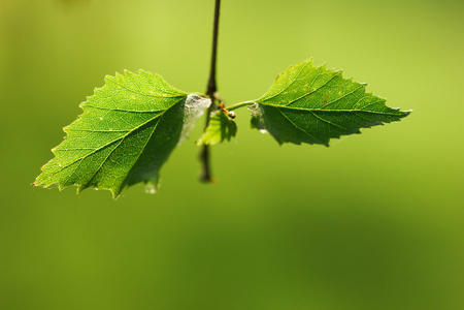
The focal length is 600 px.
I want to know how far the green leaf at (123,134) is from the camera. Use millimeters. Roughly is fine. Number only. 131
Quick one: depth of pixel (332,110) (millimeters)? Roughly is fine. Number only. 131
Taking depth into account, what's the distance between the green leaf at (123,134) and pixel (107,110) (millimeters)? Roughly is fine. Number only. 6
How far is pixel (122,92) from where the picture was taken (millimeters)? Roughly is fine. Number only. 131
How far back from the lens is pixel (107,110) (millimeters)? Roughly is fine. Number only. 130
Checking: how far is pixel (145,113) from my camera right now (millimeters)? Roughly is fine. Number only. 131
